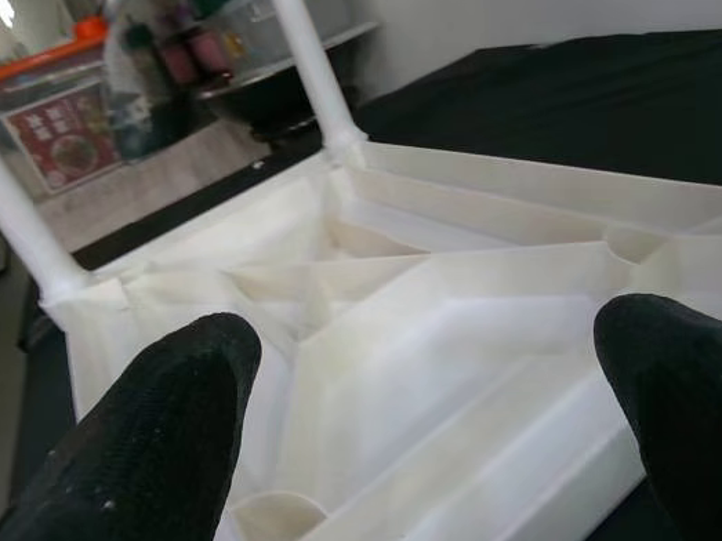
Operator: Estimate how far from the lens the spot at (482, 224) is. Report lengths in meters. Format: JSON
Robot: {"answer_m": 0.404}
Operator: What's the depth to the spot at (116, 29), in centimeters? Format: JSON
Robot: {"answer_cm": 120.7}
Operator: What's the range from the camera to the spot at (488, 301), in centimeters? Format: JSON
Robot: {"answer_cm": 33.9}
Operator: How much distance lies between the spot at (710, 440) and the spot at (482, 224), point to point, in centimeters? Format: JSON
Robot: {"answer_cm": 34.2}
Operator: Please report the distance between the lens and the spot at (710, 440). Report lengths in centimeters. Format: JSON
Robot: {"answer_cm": 7.0}
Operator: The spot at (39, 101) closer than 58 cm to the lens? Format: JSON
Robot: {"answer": false}
